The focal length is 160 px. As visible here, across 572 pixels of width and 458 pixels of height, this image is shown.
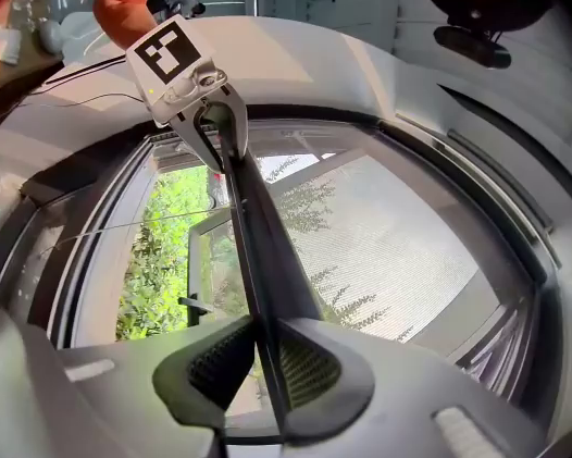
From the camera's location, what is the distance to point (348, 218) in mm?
466

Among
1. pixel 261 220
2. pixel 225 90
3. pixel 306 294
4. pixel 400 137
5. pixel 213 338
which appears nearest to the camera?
pixel 213 338

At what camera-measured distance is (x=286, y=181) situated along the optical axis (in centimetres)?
58.7

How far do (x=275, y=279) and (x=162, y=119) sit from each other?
8.76 inches

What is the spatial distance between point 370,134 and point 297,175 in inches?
12.47

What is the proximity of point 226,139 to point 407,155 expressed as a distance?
541 mm

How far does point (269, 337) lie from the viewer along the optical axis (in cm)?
9.6

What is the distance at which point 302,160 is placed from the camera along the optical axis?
57.2cm

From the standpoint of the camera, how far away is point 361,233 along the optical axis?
17.00 inches

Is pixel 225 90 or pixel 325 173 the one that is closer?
pixel 225 90

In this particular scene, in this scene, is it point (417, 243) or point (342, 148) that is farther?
point (342, 148)

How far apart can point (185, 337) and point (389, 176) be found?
64.3 cm

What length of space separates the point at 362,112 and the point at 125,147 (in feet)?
2.44

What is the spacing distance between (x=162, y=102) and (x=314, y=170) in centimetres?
51.9

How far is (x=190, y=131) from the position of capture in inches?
6.74

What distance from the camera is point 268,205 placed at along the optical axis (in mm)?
153

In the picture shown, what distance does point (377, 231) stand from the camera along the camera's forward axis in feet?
1.39

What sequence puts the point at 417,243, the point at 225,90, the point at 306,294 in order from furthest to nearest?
the point at 417,243, the point at 225,90, the point at 306,294

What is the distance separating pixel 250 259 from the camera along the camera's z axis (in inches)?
5.03

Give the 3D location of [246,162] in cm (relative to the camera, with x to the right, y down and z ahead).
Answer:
(-5.1, -8.8, 20.5)

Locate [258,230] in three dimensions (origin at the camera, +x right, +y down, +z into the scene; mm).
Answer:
(-24, 1, 141)

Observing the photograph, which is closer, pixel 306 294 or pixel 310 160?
pixel 306 294

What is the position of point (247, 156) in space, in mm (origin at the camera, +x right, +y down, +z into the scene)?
(-53, -104, 219)
